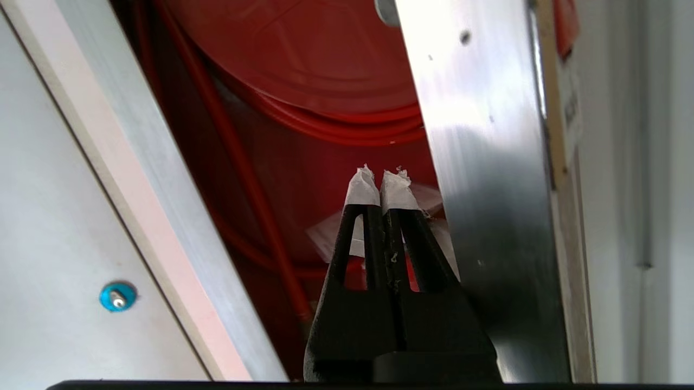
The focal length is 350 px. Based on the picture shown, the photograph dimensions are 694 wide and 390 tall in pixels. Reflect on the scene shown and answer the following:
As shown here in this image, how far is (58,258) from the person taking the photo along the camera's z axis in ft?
1.648

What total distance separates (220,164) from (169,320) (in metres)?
0.289

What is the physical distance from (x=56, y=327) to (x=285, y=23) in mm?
555

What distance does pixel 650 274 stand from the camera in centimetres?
55.3

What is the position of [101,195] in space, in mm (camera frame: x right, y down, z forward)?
(-367, 1, 508)

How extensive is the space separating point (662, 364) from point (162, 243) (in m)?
0.873

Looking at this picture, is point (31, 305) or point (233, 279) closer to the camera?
point (233, 279)

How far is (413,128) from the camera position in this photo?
1.561ft

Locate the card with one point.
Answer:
(328, 232)

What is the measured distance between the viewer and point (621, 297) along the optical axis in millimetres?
585

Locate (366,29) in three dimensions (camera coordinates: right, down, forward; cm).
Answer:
(1.8, -18.2, 38.4)

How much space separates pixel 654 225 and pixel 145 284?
78.4cm

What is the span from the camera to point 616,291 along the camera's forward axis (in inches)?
22.95

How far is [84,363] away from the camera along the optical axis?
53.9 centimetres

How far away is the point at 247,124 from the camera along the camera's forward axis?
19.49 inches

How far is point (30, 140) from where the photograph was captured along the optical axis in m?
0.469

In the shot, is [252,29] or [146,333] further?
[146,333]

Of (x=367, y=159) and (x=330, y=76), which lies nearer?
(x=330, y=76)
